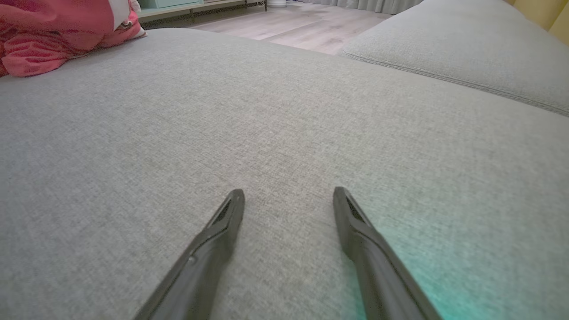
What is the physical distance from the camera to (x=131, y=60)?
0.808ft

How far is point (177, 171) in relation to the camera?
120 mm

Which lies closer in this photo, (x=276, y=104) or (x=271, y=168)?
(x=271, y=168)

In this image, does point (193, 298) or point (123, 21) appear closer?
point (193, 298)

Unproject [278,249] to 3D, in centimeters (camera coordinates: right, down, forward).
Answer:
(-0.3, 2.9, 9.0)

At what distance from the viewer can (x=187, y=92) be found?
0.183m

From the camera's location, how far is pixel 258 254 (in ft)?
0.291

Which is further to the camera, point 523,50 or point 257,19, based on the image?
point 257,19

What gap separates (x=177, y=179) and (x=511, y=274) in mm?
154

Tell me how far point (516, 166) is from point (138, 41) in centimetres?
44.5

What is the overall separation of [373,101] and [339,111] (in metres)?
0.035

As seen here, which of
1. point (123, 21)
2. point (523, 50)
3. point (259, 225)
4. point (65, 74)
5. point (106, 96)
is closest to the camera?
point (259, 225)

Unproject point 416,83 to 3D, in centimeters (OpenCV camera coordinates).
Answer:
(12.8, -9.3, 21.1)

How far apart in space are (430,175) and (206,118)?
0.144 metres

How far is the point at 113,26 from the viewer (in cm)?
26.2

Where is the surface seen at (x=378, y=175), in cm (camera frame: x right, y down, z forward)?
(5.0, -0.1, 11.6)

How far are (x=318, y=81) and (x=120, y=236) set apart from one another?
18.7 cm

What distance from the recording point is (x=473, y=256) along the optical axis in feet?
0.281

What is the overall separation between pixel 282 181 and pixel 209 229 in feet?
0.151

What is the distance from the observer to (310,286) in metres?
0.080

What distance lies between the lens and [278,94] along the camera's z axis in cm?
17.9

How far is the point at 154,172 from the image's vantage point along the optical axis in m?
0.120

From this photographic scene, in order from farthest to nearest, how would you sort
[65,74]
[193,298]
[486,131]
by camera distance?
1. [65,74]
2. [486,131]
3. [193,298]
